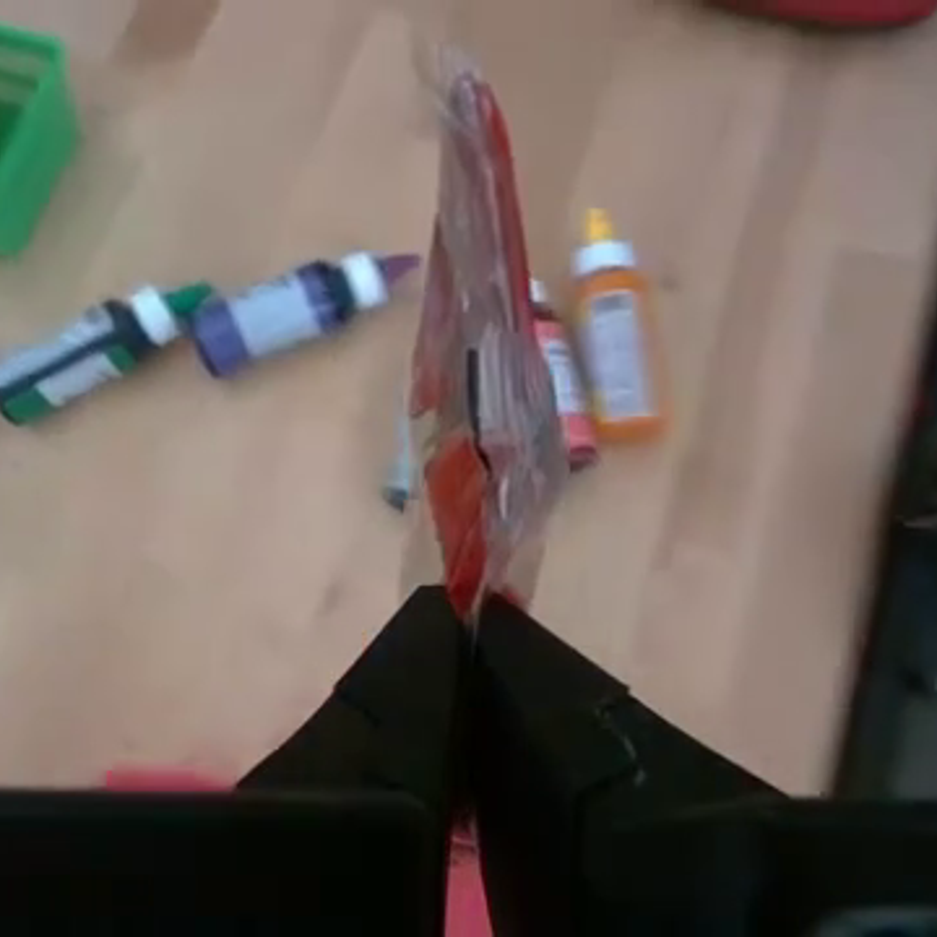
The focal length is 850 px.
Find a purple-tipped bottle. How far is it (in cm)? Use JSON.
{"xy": [253, 324], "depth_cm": 40.9}
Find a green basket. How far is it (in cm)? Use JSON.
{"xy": [11, 61], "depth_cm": 45.0}
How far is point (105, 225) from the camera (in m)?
0.47
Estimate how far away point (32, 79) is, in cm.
45.6
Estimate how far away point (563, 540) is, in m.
0.40
